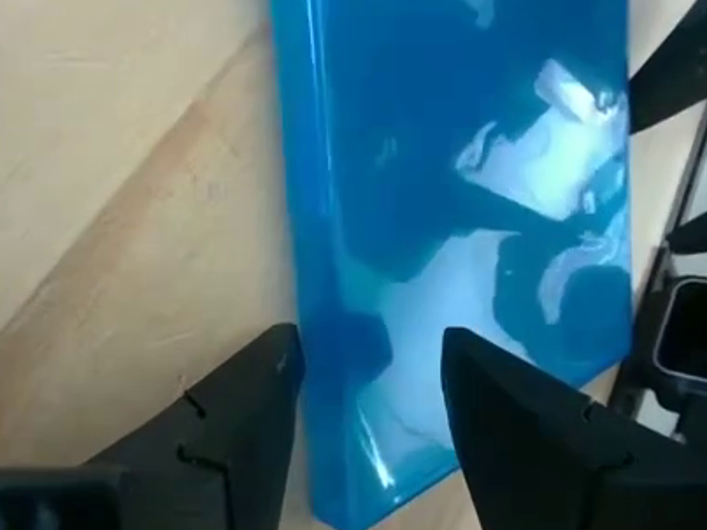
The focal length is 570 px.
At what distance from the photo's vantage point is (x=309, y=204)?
109mm

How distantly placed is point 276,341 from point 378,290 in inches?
1.18

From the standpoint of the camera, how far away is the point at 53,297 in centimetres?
8.0

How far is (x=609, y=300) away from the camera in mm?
190

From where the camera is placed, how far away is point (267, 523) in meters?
0.079

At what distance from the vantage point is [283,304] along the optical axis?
0.110m

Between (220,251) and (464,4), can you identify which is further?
(464,4)

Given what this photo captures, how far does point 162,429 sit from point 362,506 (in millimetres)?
67

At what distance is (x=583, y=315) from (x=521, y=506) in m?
0.116

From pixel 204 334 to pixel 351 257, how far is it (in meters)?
0.033

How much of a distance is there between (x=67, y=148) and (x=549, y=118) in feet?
0.414

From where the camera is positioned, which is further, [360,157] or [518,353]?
[518,353]

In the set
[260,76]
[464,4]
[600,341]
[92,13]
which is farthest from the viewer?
[600,341]

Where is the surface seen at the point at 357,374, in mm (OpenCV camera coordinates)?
(0, 22, 116)

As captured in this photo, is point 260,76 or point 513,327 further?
point 513,327

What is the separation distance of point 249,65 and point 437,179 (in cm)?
5.1

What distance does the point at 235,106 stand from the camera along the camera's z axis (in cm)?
9.8

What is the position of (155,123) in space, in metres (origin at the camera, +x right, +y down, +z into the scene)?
(-0.032, -0.023, 0.088)

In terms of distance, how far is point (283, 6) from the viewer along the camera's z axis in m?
0.105

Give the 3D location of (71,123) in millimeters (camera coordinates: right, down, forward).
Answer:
(-41, -21, 79)

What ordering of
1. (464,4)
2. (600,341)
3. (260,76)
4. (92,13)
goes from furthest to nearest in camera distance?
1. (600,341)
2. (464,4)
3. (260,76)
4. (92,13)

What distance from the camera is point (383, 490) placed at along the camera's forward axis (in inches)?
4.84

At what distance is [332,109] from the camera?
107 millimetres
